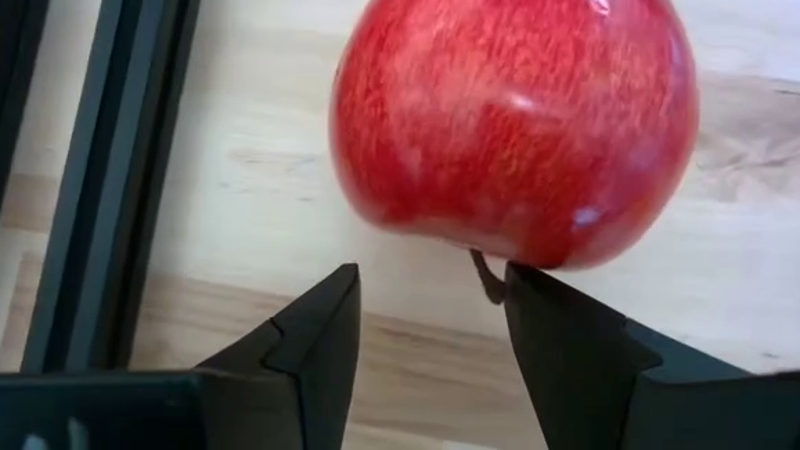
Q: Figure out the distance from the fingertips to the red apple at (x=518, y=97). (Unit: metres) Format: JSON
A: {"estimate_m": 0.052}
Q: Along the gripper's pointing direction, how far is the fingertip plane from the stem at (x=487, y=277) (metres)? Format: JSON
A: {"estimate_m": 0.034}
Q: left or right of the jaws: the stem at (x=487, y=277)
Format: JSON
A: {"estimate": "right"}
